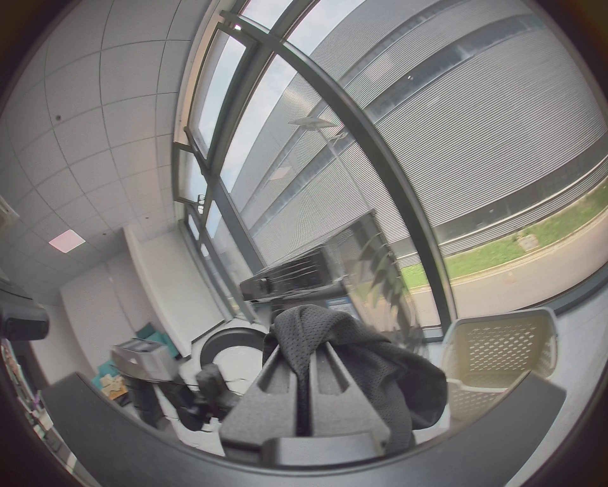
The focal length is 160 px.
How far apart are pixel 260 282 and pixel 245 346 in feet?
1.18

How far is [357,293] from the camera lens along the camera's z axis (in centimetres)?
36.0

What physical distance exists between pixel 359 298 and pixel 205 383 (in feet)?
1.18

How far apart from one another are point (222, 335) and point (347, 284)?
2.122 feet

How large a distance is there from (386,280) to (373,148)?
44.7cm

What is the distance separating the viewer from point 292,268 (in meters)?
0.43

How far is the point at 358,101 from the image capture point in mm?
569

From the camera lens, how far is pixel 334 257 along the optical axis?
346 mm

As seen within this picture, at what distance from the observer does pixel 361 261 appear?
0.41m

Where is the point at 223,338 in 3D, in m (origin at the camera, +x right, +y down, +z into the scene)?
(-0.370, 0.433, 0.646)

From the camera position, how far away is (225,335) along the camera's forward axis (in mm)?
648

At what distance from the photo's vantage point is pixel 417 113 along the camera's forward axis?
1.493 feet

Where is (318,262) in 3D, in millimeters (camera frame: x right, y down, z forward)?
(30, 40, 362)

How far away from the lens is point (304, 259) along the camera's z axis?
39.2 centimetres

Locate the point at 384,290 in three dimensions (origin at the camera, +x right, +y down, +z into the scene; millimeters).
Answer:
(236, 138, 447)

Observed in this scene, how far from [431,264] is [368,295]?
307 millimetres

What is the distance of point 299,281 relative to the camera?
419 millimetres

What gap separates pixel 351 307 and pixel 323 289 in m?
0.08
